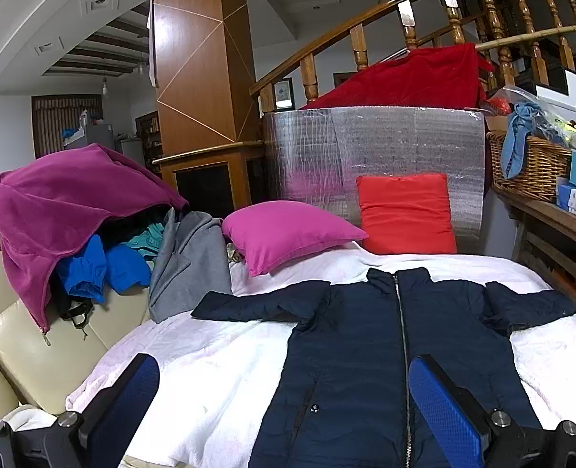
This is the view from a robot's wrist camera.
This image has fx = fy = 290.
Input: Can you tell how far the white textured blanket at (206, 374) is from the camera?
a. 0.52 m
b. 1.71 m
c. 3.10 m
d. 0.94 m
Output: a. 0.52 m
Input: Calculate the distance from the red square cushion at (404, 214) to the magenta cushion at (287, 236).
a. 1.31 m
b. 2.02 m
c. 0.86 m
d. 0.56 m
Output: d. 0.56 m
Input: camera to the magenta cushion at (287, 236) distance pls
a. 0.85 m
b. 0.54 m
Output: a. 0.85 m
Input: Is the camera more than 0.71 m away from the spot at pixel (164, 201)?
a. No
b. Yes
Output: b. Yes
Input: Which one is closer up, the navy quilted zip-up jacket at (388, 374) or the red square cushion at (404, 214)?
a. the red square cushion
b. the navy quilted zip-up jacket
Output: b. the navy quilted zip-up jacket
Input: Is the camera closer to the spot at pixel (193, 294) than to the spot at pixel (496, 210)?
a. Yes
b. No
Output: a. Yes
